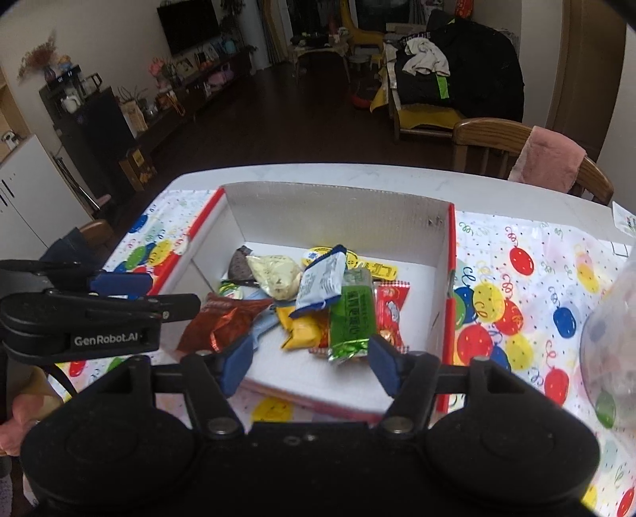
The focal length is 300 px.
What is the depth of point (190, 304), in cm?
19.5
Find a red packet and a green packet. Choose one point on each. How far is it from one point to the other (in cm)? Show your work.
Red packet: at (389, 293), depth: about 31.4 cm
Green packet: at (352, 315), depth: about 27.8 cm
Gap in the image plane: about 4.9 cm
Depth gap = 31.4 - 27.8 = 3.6 cm
Straight-line distance = sqrt(gap in the image plane^2 + depth gap^2) = sqrt(4.9^2 + 3.6^2) = 6.1 cm
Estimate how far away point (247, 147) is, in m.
2.097
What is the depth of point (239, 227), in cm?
41.4
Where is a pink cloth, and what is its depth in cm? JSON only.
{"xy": [548, 162], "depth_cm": 50.3}
